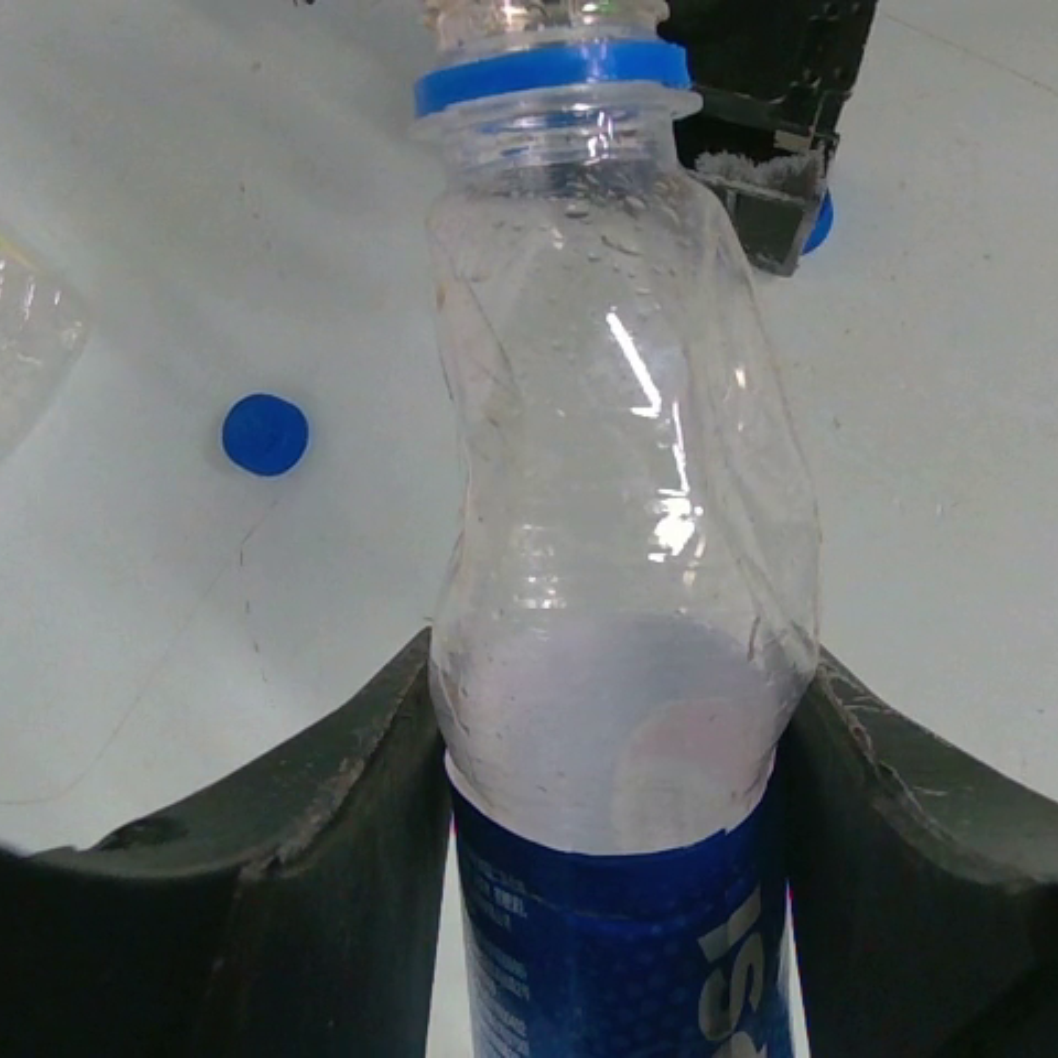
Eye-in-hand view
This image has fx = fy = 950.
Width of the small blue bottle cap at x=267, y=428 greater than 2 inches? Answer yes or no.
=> No.
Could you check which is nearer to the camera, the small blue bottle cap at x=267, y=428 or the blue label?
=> The blue label.
